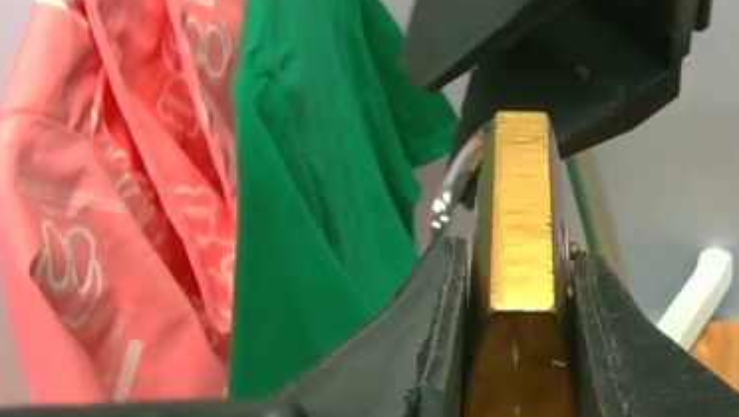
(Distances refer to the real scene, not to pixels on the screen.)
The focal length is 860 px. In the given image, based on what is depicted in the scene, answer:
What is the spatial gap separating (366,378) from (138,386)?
305mm

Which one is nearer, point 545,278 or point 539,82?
point 545,278

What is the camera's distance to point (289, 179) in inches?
12.91

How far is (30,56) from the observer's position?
355 millimetres

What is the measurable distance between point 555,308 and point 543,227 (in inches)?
0.49

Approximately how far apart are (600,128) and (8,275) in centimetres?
21.3

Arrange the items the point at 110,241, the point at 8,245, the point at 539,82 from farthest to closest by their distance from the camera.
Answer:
1. the point at 110,241
2. the point at 8,245
3. the point at 539,82

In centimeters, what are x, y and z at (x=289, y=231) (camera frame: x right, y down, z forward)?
(-2.8, 0.8, 32.9)

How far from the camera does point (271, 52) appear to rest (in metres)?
0.350

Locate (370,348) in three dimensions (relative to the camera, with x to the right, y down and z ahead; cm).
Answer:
(0.1, 1.6, 10.1)

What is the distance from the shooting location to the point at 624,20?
253mm

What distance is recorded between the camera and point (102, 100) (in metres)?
0.387

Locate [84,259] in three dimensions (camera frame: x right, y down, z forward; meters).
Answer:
(-0.106, 0.019, 0.356)

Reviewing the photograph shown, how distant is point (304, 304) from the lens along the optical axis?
0.337m

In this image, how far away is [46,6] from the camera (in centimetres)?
37.1

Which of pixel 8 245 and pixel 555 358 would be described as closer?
pixel 555 358

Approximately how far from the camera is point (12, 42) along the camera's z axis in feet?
2.616

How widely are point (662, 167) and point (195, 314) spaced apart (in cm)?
50.1

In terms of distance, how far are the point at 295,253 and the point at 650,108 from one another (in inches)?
5.67

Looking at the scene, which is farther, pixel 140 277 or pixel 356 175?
pixel 356 175

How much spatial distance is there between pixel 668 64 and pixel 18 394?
68.1 cm

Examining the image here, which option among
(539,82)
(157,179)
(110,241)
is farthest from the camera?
(157,179)

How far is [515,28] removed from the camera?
20.0cm
